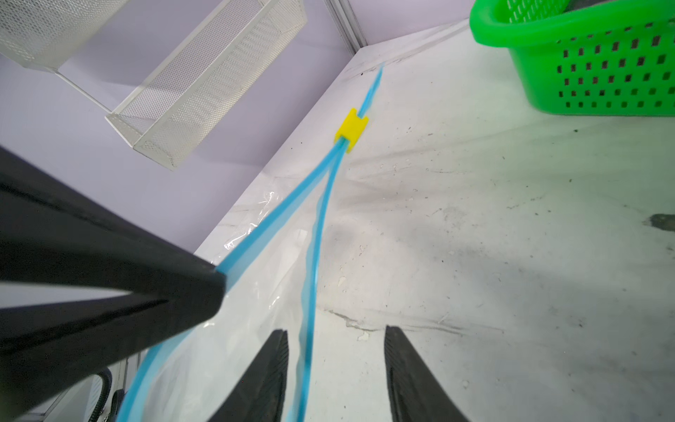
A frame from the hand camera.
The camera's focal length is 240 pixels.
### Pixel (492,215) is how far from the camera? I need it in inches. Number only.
7.6

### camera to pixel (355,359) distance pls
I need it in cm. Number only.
19.3

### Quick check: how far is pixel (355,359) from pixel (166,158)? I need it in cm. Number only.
34.5

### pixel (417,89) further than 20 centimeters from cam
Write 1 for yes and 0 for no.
1

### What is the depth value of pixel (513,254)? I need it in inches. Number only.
6.7

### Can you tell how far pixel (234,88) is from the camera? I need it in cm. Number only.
36.0

